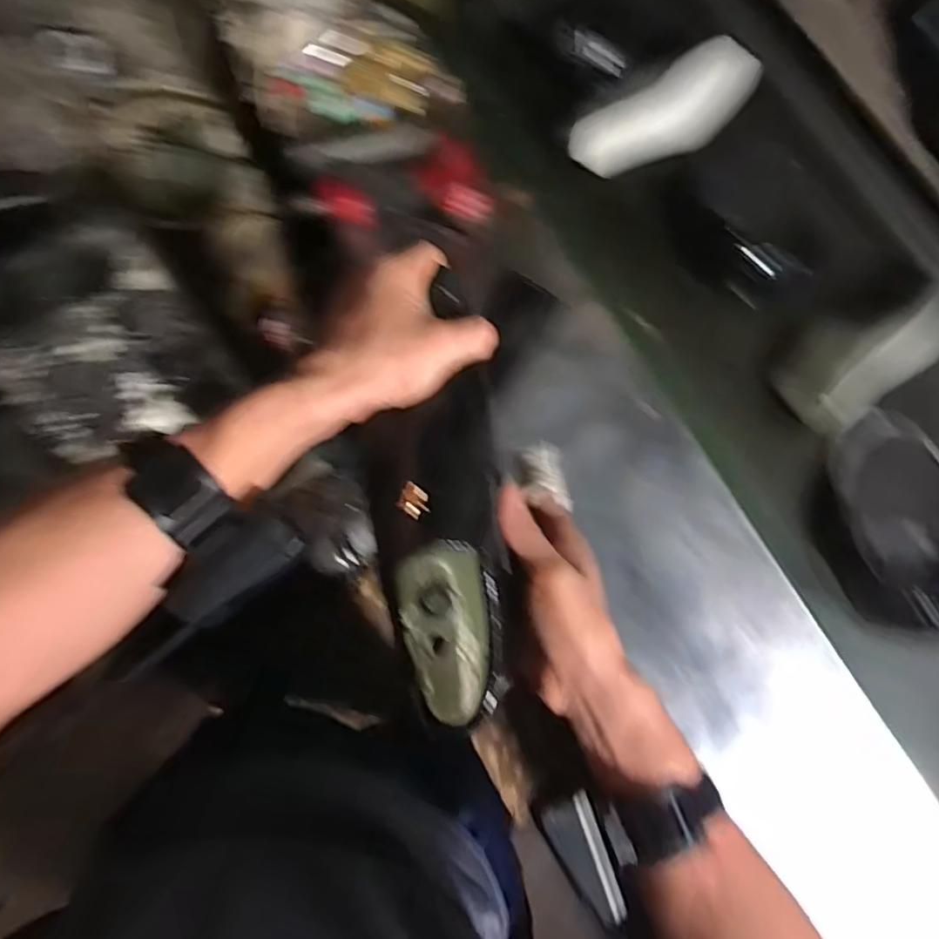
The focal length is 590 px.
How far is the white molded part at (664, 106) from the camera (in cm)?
74.5
